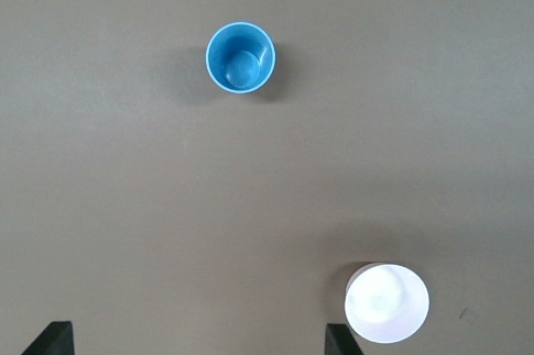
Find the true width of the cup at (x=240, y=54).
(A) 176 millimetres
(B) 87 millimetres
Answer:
B
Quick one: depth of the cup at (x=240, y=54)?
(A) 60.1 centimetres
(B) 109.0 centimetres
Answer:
A
